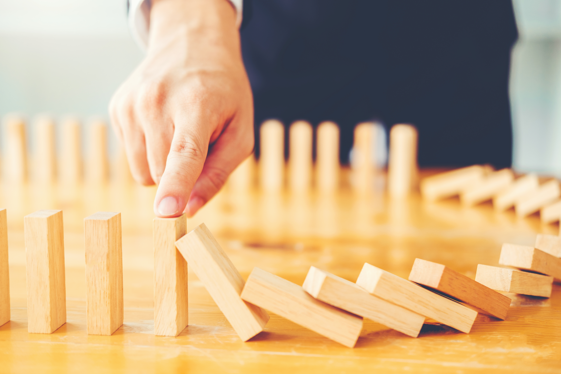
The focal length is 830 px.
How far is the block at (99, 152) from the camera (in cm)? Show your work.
Endpoints: (97, 120), (97, 184)
Physical size: about 8.1 cm
Size in pixels = 184 - 120 = 64 px
Distance from the camera = focal length * physical size / size in pixels = 830 * 8.1 / 64 = 105.0 cm
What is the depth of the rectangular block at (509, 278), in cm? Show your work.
Endpoints: (476, 274), (551, 287)
Physical size: about 5.4 cm
Size in pixels = sqrt((551 - 476)^2 + (287 - 274)^2) = 76 px
Distance from the camera = focal length * physical size / size in pixels = 830 * 5.4 / 76 = 59.0 cm
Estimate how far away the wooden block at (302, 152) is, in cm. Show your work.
Endpoints: (300, 120), (300, 192)
Physical size: about 8.9 cm
Size in pixels = 192 - 120 = 72 px
Distance from the camera = focal length * physical size / size in pixels = 830 * 8.9 / 72 = 102.6 cm
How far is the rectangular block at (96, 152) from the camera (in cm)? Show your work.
Endpoints: (97, 120), (97, 184)
Physical size: about 8.1 cm
Size in pixels = 184 - 120 = 64 px
Distance from the camera = focal length * physical size / size in pixels = 830 * 8.1 / 64 = 105.0 cm
